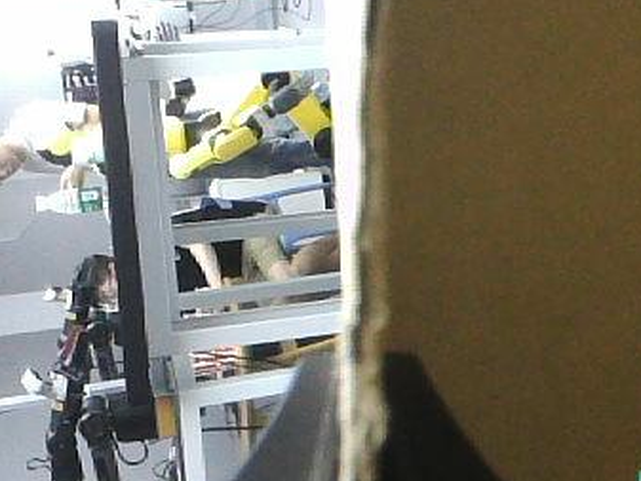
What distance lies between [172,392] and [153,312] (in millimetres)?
202

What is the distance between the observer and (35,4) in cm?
555.4

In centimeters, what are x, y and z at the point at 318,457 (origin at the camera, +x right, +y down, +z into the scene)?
(0.0, 2.1, 9.1)

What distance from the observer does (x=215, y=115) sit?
3.50 meters

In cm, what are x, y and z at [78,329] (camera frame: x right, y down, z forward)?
(-57.9, 21.3, 231.1)

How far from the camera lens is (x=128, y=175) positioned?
1.93 m

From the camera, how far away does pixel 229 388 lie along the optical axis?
2094 mm

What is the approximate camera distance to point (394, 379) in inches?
4.24

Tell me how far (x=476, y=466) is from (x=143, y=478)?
7.894 feet

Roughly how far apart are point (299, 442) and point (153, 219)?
1920 mm

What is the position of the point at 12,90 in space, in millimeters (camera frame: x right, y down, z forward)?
(-1829, -899, 5638)

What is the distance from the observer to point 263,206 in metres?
3.63

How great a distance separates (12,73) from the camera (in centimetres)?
562.0

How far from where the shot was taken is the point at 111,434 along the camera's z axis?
2.10m

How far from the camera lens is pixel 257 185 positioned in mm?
3572
